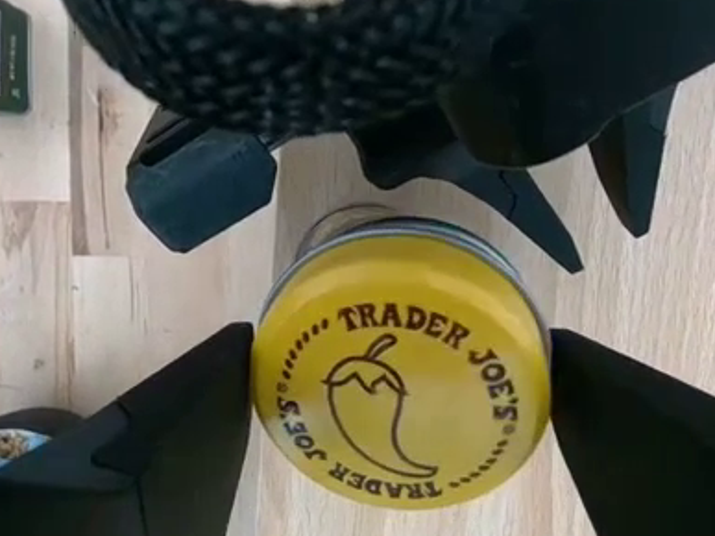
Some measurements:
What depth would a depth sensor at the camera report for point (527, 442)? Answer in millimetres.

Roughly 96 millimeters.

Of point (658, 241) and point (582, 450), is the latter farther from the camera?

No.

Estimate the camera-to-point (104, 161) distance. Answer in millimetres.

Roughly 339 millimeters.

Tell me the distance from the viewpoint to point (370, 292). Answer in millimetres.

Roughly 89 millimeters.

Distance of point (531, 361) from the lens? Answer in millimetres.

Roughly 92 millimeters.

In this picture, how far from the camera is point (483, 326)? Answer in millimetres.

Roughly 89 millimeters.

